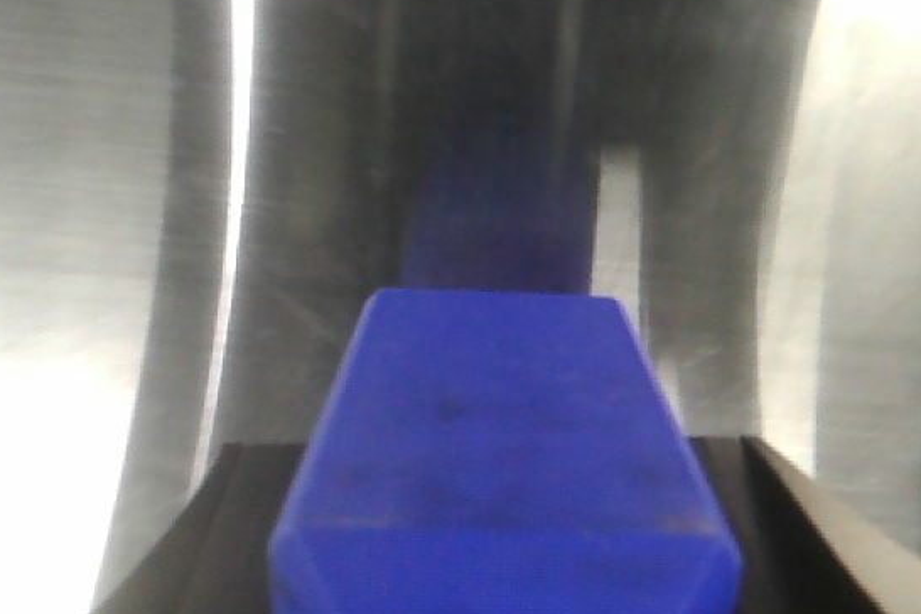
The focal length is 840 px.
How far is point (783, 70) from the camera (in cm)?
15.3
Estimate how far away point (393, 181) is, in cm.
15.9
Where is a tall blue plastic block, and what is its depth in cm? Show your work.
Pixel: (501, 533)
Endpoints: (289, 496), (712, 496)
Apparent size = 712 - 289 = 423 px
True size ≈ 3.7 cm
Distance from the camera = focal length · true size / apparent size = 840 · 3.7 / 423 = 7.3 cm
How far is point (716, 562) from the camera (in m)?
0.07
